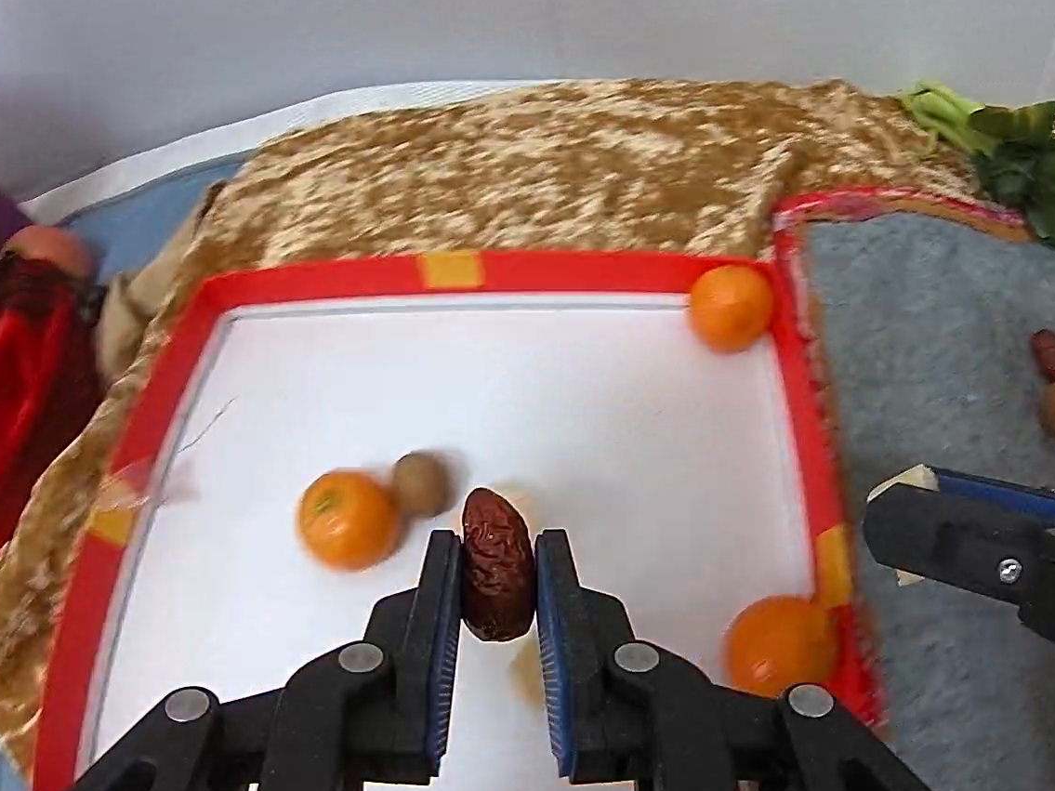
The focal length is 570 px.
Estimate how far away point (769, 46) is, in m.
0.297
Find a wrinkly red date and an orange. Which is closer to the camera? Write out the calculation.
Wrinkly red date: at (495, 538), depth ≈ 11.5 cm
Orange: at (346, 513), depth ≈ 17.0 cm
Comparison: 11.5 < 17.0
Answer: wrinkly red date
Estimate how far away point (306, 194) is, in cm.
29.9
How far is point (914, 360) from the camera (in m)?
0.200
